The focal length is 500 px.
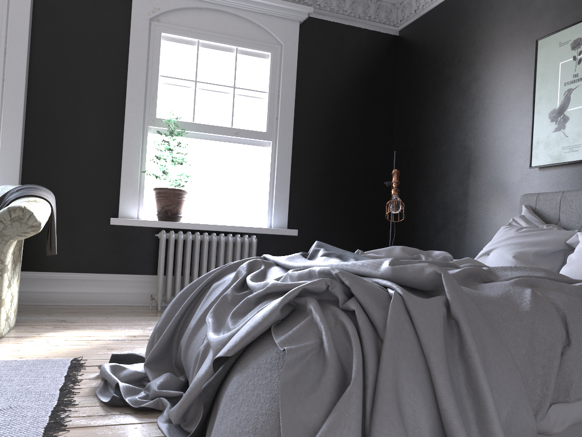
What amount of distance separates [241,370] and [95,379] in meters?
1.42

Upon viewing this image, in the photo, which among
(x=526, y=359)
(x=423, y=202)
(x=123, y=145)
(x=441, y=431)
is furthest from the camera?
(x=423, y=202)

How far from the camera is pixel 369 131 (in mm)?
6295

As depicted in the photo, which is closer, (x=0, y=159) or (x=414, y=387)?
(x=414, y=387)

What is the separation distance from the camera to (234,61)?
5.63 meters

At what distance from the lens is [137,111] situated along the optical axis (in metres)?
5.23

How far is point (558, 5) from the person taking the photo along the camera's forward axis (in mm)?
4080

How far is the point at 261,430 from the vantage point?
56.1 inches

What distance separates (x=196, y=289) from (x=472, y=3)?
4.18 metres

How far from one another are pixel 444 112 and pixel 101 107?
11.9ft

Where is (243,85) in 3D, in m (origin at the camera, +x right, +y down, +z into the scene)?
(-0.53, -1.61, 5.67)

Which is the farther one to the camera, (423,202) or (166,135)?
(423,202)

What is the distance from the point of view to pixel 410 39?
6164mm

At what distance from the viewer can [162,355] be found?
2732mm

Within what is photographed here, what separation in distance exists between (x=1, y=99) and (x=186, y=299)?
332 centimetres

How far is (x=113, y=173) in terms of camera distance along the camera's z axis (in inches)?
208

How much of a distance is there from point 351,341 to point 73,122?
457 centimetres

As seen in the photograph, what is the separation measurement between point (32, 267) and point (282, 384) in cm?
438

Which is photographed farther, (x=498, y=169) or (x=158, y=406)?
(x=498, y=169)

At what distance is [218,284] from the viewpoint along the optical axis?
9.17ft

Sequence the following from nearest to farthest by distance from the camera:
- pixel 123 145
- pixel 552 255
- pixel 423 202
pixel 552 255 → pixel 123 145 → pixel 423 202

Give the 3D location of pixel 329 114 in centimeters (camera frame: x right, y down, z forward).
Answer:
(47, -138, 611)

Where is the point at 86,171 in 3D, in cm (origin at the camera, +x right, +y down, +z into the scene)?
(-212, -59, 520)
